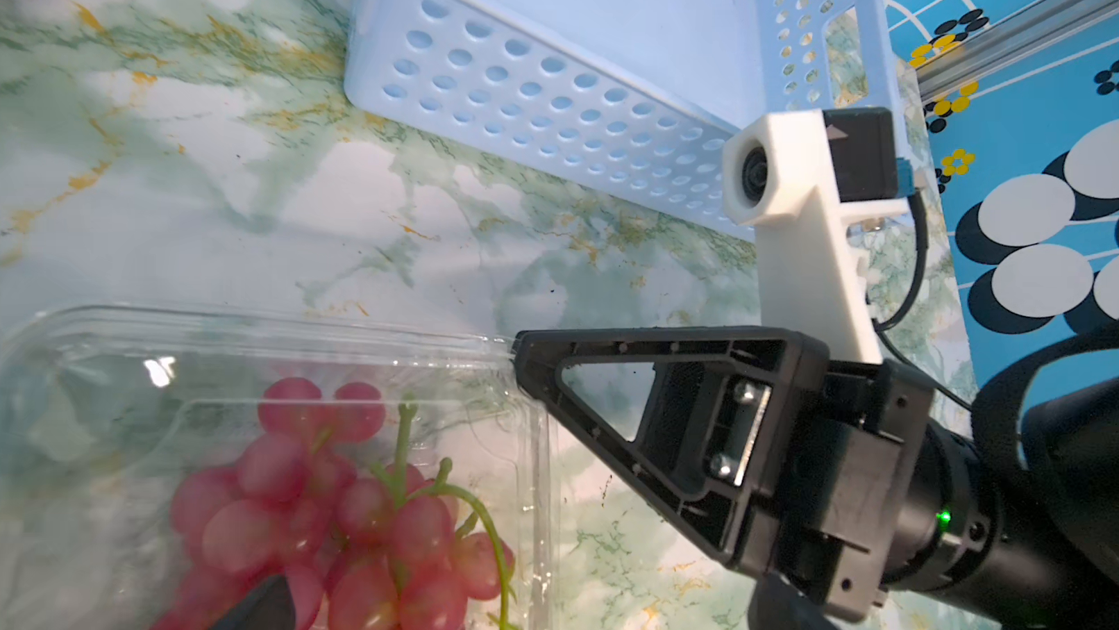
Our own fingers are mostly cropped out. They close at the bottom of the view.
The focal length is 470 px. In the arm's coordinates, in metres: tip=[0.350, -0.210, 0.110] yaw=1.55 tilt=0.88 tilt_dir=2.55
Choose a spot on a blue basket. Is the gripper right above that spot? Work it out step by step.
Blue basket: at (589, 60)
Going straight down, the gripper lands at: (370, 533)
Error right in the picture ≈ 0.040 m
Error up in the picture ≈ 0.150 m
Picture right, in the arm's axes = (cos(yaw), sin(yaw)) = (cos(1.55), sin(1.55)) = (0.021, 1.000)
Picture up, in the arm's axes = (-sin(yaw), cos(yaw)) = (-1.000, 0.021)
Move = error right × picture right + error up × picture up = 0.040 × (0.021, 1.000) + 0.150 × (-1.000, 0.021) = (-0.149, 0.043) m
Goal = tip + move = (0.350, -0.210) + (-0.149, 0.043) = (0.201, -0.167) m
Length of the move = √((-0.149)² + 0.043²) = 0.155 m
Lined up (within 0.02 m)? 0.155 ≥ 0.02, so no
